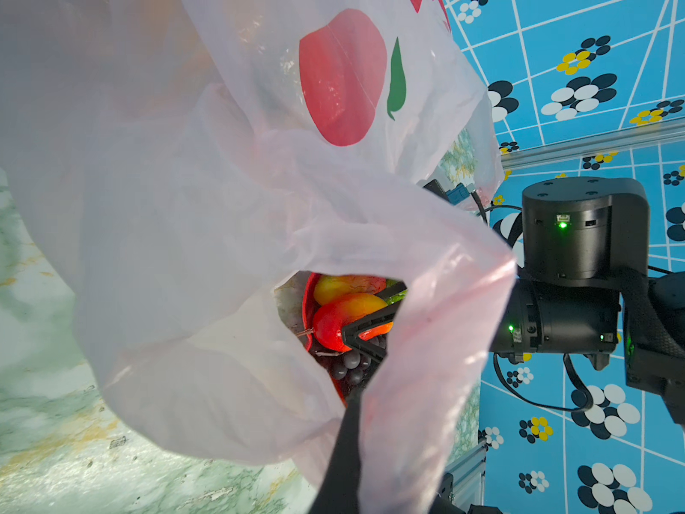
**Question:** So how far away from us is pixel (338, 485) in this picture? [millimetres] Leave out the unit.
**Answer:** 63

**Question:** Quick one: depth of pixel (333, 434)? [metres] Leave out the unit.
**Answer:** 0.214

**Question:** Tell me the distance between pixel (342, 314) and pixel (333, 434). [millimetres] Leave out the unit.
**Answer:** 96

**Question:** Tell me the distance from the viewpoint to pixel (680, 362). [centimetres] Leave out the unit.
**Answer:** 15.1

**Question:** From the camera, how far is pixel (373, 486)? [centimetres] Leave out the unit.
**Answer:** 6.4

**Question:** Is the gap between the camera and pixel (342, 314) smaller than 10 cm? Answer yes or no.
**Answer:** no

